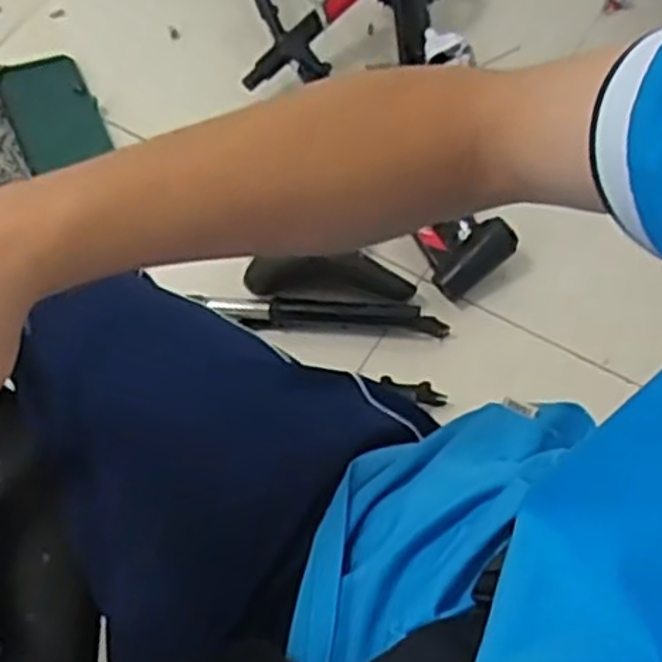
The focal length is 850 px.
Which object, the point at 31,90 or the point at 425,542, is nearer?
the point at 425,542

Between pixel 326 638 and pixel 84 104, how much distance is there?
1156 millimetres

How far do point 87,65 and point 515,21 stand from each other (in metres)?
0.700

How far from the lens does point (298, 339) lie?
3.847 feet

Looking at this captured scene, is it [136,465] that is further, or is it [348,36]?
[348,36]

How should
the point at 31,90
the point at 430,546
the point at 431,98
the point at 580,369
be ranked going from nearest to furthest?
1. the point at 431,98
2. the point at 430,546
3. the point at 580,369
4. the point at 31,90

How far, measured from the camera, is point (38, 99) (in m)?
1.390

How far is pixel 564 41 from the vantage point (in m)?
1.482

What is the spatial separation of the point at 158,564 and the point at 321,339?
2.091 ft

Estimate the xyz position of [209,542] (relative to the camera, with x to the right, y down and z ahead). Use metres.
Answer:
(-0.081, 0.142, 0.560)

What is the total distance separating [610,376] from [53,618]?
0.807 m

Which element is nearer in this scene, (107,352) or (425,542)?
(425,542)

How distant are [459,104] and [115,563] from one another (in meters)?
0.364

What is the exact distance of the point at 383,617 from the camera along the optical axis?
0.393 metres

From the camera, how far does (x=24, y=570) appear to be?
566 mm

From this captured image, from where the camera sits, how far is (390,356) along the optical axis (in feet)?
3.873

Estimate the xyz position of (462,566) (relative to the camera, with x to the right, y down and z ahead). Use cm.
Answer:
(6.3, 11.4, 39.2)

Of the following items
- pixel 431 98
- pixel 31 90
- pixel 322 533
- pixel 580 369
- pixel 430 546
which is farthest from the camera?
pixel 31 90

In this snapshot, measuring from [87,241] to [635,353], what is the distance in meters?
0.914

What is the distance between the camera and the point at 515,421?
0.510m

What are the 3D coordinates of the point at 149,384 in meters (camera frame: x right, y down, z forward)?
(-0.121, 0.040, 0.590)

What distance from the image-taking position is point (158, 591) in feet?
1.792

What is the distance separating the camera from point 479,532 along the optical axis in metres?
0.413
